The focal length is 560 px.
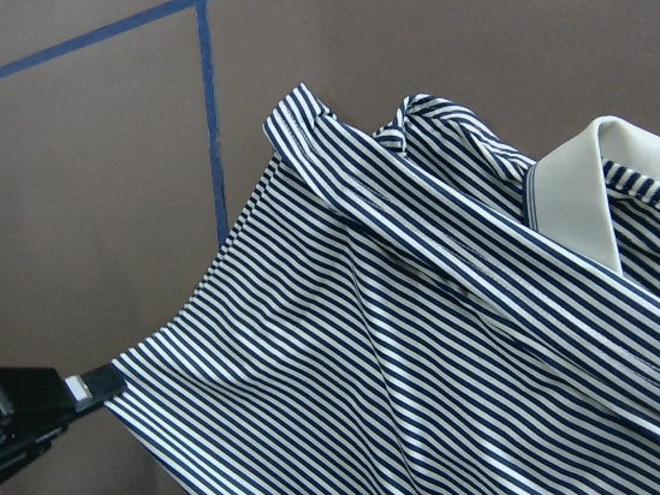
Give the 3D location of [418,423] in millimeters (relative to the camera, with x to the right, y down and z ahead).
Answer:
(48, 95, 300)

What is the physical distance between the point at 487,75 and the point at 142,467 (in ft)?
1.184

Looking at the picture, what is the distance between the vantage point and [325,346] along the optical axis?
0.339m

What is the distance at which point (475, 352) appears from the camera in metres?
0.288

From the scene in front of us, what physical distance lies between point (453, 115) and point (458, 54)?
1.60 inches

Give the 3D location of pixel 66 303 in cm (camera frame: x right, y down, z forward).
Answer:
(-20.8, 4.4, 44.3)

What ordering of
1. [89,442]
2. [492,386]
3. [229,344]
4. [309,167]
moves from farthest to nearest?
[89,442] → [229,344] → [309,167] → [492,386]

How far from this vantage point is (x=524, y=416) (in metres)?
0.279

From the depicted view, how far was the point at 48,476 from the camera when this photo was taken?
0.456m

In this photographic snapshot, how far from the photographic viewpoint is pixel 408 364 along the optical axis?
12.03 inches

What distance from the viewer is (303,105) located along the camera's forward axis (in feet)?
1.110

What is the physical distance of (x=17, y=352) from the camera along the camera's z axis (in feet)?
1.535

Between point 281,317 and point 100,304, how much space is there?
166 mm

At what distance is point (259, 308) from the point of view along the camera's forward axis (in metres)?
0.355

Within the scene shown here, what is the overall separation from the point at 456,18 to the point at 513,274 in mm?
150

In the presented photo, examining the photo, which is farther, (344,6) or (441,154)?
(344,6)

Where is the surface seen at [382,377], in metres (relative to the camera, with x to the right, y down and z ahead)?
(0.030, 0.074, 0.315)

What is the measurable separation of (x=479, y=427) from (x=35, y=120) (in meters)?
0.408

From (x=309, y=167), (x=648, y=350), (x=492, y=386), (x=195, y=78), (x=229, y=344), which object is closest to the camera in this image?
(x=648, y=350)

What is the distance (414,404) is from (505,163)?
13.7cm

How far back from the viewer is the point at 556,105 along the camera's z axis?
29.3 cm

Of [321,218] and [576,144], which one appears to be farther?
[321,218]

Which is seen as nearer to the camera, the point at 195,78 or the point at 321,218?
the point at 321,218
